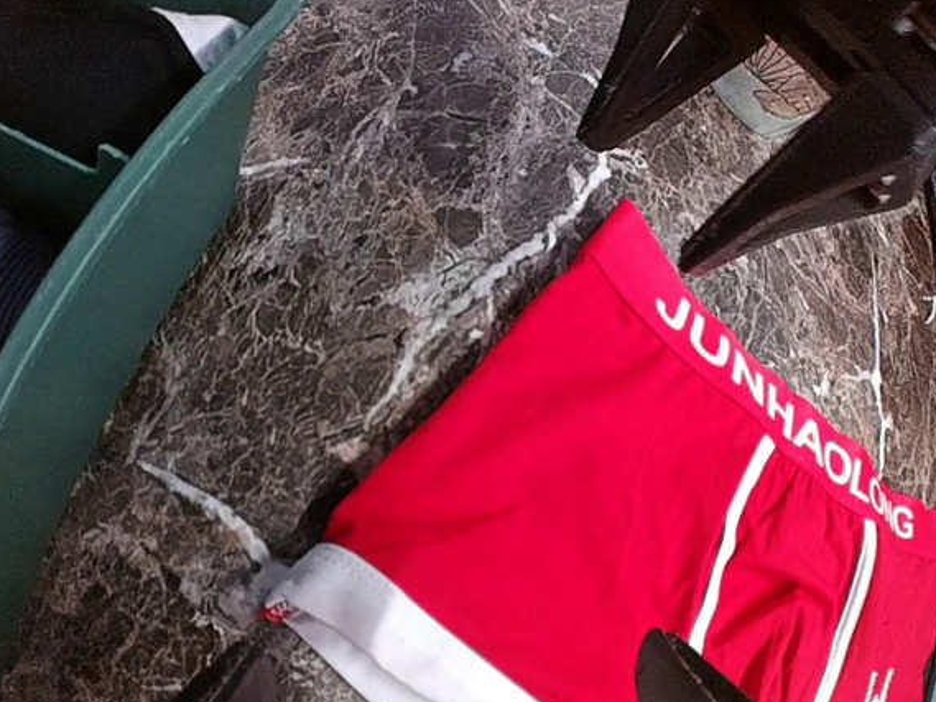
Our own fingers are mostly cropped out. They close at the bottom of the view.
[request] How far ahead of the fingertips, along the approach axis, is the underwear @ column 619, row 480? Round it.
[reply] 0.08 m
[request] Relative to my gripper, is the underwear @ column 619, row 480 on the left or the right?
[reply] right
